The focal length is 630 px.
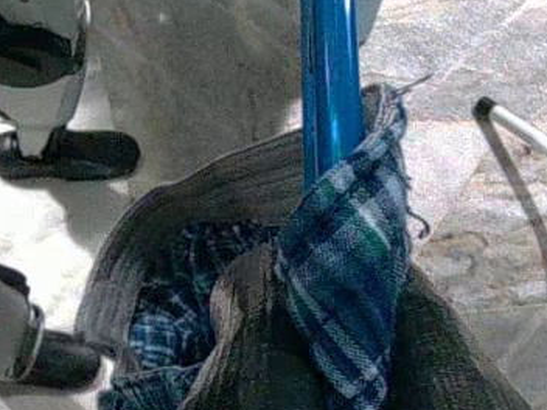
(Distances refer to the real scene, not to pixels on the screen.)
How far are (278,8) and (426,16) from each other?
9.77 inches

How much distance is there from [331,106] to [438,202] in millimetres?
893

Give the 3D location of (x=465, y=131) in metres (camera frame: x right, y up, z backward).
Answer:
(0.301, 0.115, -0.996)

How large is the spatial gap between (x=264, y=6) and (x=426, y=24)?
0.880ft

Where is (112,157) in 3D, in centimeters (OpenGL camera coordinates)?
(-20.9, 6.0, -83.2)

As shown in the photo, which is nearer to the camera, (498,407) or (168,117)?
(498,407)

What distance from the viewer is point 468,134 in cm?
99.6

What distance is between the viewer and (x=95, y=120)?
0.875m

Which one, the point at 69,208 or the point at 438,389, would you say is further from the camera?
the point at 69,208

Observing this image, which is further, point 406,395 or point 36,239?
point 36,239

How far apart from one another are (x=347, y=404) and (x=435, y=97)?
993 millimetres

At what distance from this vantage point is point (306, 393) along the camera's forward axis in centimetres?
5.9

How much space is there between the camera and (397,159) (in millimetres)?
69

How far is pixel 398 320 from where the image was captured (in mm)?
70

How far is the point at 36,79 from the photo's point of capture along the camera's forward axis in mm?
535

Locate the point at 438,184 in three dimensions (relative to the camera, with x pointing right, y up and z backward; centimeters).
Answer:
(25.0, 3.1, -95.5)

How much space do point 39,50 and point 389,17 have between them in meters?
0.680

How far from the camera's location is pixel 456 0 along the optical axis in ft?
3.533

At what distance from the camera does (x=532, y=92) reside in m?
1.049

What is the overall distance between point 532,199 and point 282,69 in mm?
439

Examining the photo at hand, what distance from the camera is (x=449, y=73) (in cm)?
102.6
